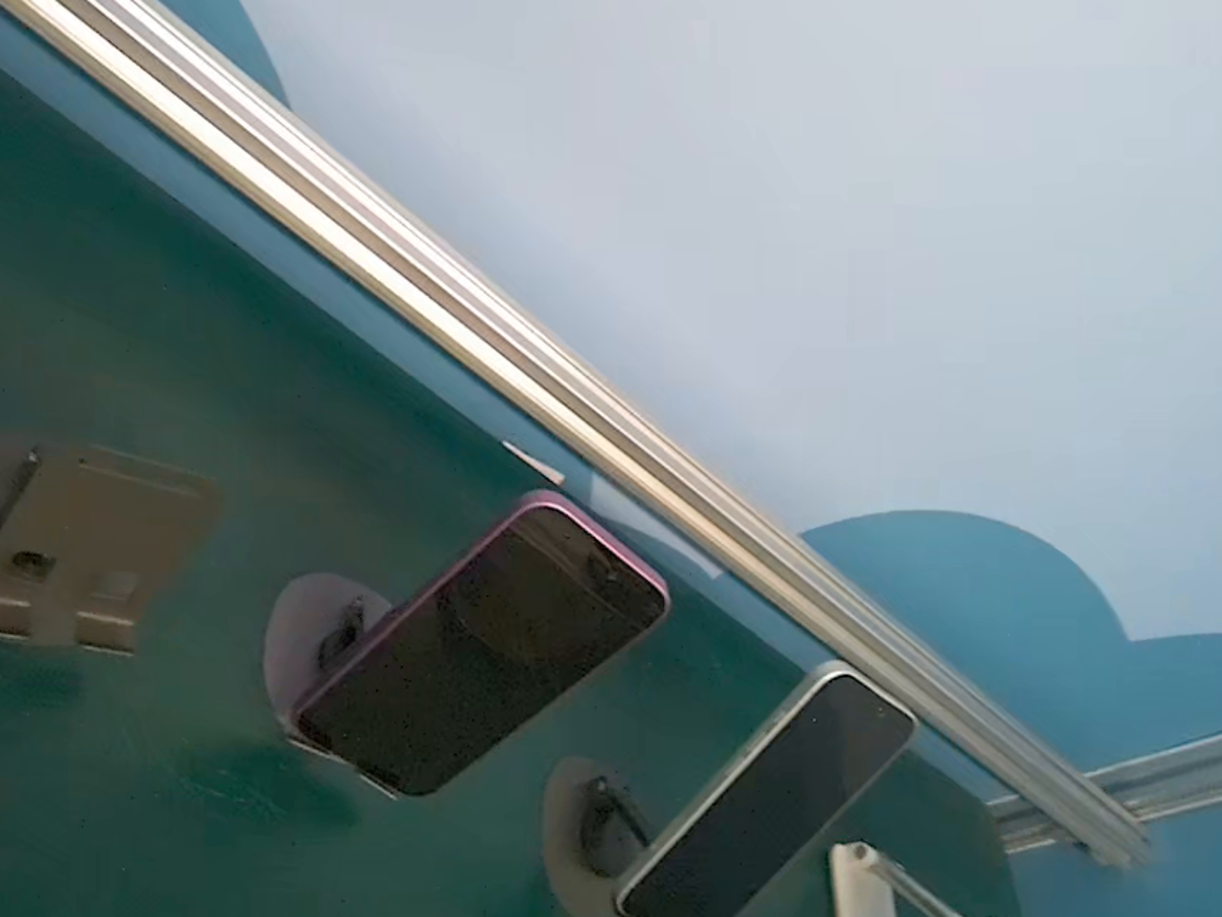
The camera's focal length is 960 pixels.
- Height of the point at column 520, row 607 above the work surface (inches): 4.9
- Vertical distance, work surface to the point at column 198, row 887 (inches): 0.0
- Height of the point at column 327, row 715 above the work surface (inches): 1.4
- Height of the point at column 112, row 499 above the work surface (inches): 3.2
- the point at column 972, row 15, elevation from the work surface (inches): 12.3
